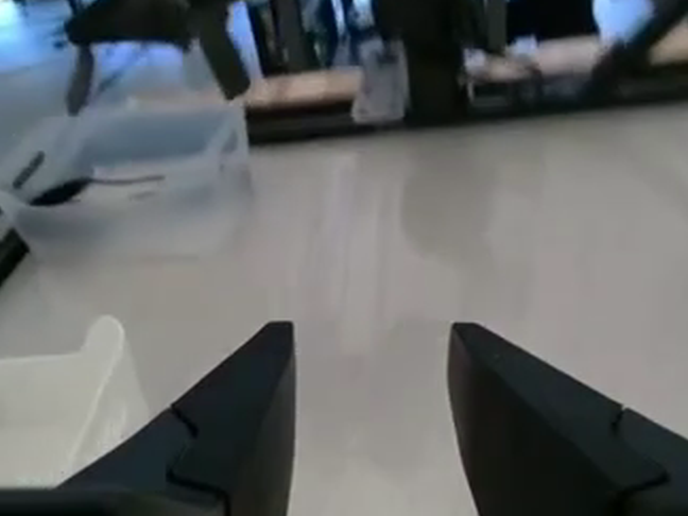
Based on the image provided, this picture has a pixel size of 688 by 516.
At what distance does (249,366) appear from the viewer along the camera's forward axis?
0.288ft

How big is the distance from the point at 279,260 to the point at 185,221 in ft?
0.328

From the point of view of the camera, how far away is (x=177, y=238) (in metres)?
0.566

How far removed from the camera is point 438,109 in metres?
0.643

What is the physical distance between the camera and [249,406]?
7.6 centimetres

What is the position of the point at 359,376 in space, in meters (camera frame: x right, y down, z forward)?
(0.009, 0.071, 0.415)

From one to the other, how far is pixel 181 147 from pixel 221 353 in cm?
25.9

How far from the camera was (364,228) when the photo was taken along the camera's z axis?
0.543 m

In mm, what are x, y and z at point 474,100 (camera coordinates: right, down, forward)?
(121, -147, 646)

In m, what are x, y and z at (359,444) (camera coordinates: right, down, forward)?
(0.008, 0.100, 0.374)

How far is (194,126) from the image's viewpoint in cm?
62.1

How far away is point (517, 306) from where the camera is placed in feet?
1.448

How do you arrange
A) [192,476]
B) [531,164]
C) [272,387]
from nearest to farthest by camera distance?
[192,476] < [272,387] < [531,164]

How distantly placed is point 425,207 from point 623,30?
9.73 inches

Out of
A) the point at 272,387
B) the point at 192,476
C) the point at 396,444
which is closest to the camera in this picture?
the point at 192,476

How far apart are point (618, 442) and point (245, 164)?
0.542 metres

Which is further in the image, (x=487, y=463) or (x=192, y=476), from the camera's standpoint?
(x=487, y=463)

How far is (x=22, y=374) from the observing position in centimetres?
37.7

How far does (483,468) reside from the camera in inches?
3.59

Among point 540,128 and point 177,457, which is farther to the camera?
point 540,128

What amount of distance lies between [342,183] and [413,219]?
3.67 inches

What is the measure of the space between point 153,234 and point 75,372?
212mm
